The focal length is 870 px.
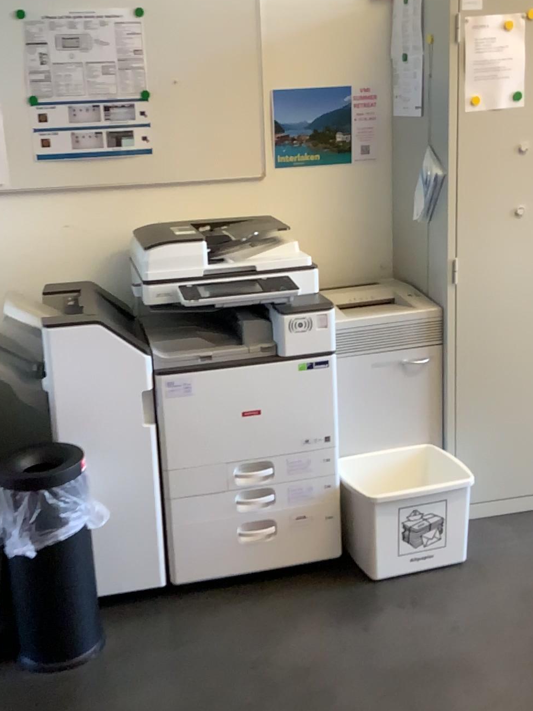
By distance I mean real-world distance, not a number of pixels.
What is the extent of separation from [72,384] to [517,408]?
163cm

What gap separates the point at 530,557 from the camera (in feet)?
9.91

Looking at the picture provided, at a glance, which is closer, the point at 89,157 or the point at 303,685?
the point at 303,685

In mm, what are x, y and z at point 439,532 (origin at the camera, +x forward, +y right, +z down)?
(2959, 579, 589)

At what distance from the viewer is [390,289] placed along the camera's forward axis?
3.40 m

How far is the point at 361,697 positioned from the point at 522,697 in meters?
0.42

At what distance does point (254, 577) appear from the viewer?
2.95 meters

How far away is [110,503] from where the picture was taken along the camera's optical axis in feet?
9.10

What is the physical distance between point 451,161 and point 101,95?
1.25m

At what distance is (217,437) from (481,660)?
1003 millimetres

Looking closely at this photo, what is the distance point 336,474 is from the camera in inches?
116

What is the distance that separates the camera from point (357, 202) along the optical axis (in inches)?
134

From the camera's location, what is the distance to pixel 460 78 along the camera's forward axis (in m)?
2.81

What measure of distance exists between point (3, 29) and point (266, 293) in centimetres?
129

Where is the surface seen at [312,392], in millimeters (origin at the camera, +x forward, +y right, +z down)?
(2818, 146, 117)

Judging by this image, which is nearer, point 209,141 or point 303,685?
point 303,685

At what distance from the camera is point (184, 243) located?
287 cm

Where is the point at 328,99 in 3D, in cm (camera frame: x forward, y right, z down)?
(326, 24, -97)

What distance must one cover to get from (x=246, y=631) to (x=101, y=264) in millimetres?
1412

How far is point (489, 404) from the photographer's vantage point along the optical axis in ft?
10.5
